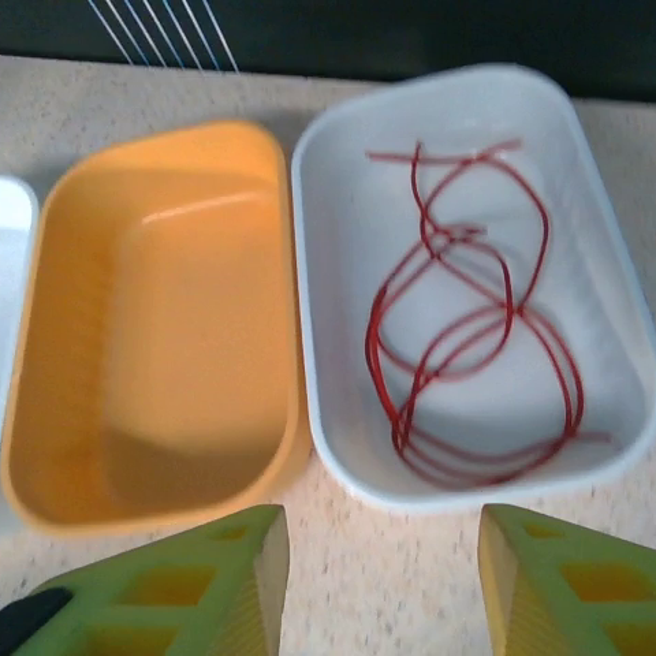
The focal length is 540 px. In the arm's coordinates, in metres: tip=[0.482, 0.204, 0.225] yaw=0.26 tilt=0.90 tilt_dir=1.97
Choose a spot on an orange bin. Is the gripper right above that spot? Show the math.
Orange bin: at (142, 342)
Spot straight below the gripper: (448, 562)
Gap right in the image ≈ -0.197 m
Gap up in the image ≈ 0.137 m
Image right, in the arm's axes = (cos(yaw), sin(yaw)) = (cos(0.26), sin(0.26)) = (0.966, 0.257)
Image up, in the arm's axes = (-sin(yaw), cos(yaw)) = (-0.257, 0.966)
Move = gap right × image right + gap up × image up = -0.197 × (0.966, 0.257) + 0.137 × (-0.257, 0.966) = (-0.226, 0.082) m
Goal = tip + move = (0.482, 0.204) + (-0.226, 0.082) = (0.256, 0.286) m
Length of the move = √((-0.226)² + 0.082²) = 0.240 m
Lined up (within 0.02 m)? 0.240 ≥ 0.02, so no
